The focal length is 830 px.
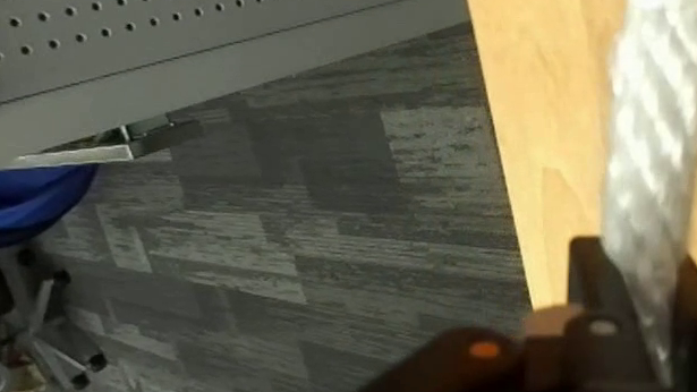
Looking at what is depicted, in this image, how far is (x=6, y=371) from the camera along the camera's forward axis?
11.955 feet

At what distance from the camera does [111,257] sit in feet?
10.358

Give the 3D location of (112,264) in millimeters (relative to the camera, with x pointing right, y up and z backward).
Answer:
(-829, -248, -3158)

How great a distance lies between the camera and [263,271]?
7.564ft

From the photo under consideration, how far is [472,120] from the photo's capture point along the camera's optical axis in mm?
1488

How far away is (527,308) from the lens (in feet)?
5.135

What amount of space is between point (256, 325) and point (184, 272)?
1.221ft

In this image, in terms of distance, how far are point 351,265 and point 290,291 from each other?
0.321m

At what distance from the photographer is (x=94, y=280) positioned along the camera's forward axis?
3.375 m

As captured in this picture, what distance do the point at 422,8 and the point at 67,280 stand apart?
290.5 centimetres

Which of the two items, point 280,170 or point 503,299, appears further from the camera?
point 280,170

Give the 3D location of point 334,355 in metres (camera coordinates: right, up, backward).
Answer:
(-0.030, -0.413, -2.182)

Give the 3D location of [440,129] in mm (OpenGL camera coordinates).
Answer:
(175, 125, -1564)

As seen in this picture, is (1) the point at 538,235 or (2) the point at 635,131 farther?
(1) the point at 538,235

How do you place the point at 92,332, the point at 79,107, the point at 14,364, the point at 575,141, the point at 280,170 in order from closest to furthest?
1. the point at 575,141
2. the point at 79,107
3. the point at 280,170
4. the point at 92,332
5. the point at 14,364

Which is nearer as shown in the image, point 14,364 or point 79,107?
point 79,107

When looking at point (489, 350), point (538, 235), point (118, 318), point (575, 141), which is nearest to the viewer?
point (489, 350)

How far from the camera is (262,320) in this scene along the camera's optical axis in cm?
242.7

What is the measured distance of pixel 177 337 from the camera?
9.730ft

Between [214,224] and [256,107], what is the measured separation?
0.515m

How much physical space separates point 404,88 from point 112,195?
5.230ft

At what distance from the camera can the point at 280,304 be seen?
230.9 centimetres

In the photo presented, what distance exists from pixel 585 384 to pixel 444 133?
1.470 metres
